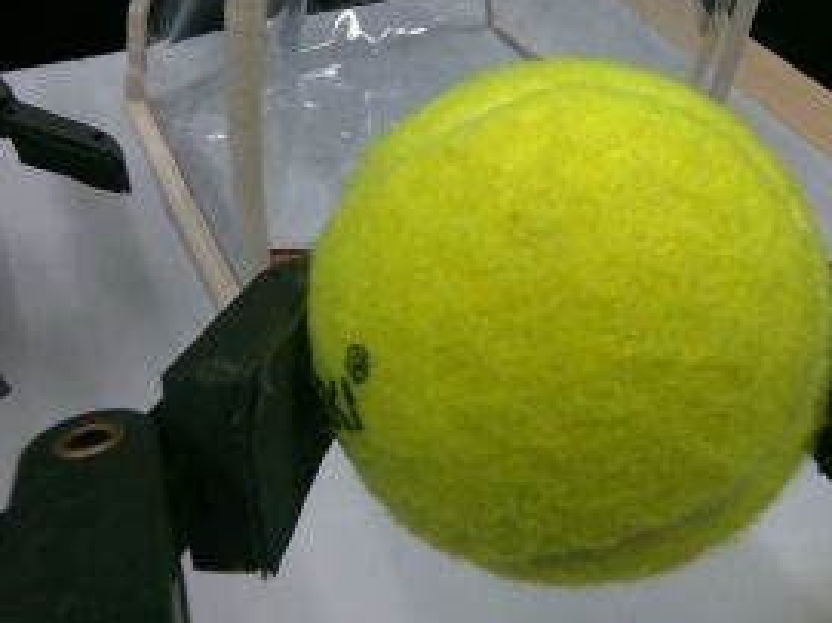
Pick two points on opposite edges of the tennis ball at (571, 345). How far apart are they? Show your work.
Physical span ≈ 5.8 cm
Opposite edges: (571, 59), (571, 584)
Apparent span = 584 − 59 = 525 px
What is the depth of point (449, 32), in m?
0.47
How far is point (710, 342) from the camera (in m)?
0.06
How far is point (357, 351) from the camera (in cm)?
7.2
